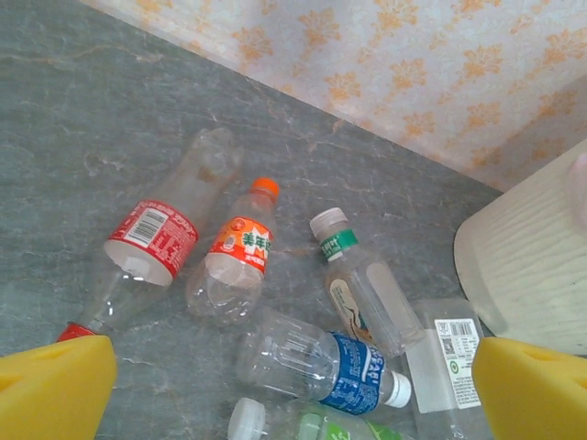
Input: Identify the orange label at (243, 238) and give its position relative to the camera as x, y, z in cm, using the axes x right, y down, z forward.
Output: (-4.0, 1.6, 31.9)
